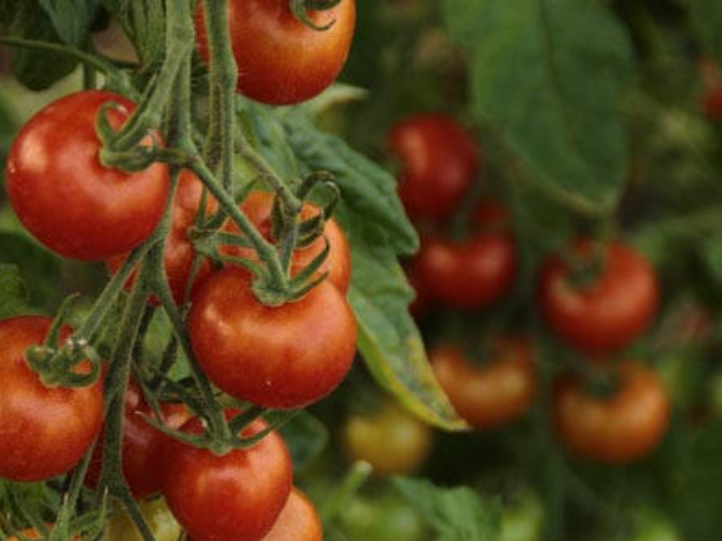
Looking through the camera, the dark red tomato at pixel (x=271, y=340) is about 0.44m away.
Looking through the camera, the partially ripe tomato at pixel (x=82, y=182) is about 0.43m away.
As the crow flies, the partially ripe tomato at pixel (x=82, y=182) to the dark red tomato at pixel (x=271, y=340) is 0.05m.
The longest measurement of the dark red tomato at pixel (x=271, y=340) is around 0.03m.
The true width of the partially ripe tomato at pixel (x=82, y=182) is 0.03m.
